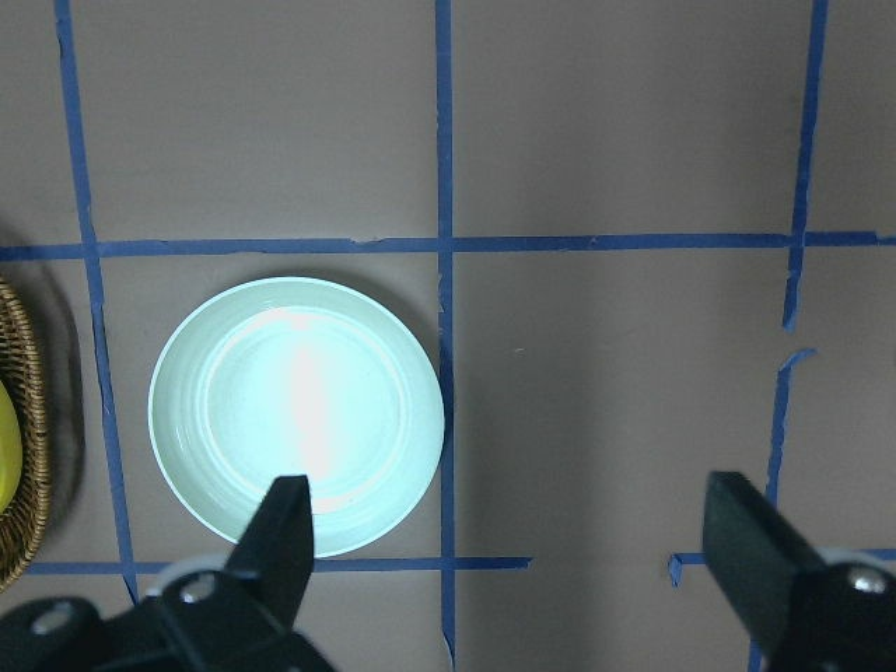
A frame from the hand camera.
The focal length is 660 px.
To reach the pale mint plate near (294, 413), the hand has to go left.
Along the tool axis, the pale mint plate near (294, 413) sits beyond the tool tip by 0.286 meters.
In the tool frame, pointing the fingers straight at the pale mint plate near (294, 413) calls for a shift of 0.133 meters to the left and 0.078 meters down.
